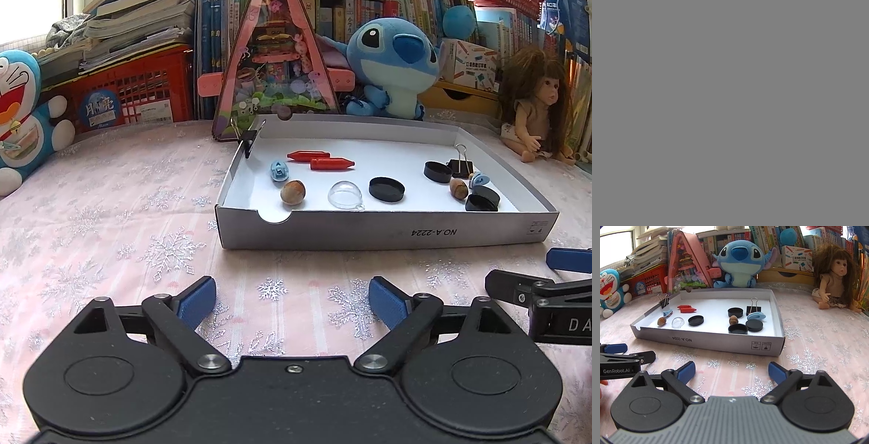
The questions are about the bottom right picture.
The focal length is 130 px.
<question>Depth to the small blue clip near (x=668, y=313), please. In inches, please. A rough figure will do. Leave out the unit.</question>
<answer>11</answer>
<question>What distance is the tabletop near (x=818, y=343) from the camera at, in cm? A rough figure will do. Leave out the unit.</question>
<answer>19</answer>
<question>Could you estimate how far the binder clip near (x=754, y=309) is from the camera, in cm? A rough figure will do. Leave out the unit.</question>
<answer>28</answer>
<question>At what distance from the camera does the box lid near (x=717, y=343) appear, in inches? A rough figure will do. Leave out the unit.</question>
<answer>7</answer>
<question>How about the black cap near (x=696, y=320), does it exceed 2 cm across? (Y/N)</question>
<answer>Y</answer>
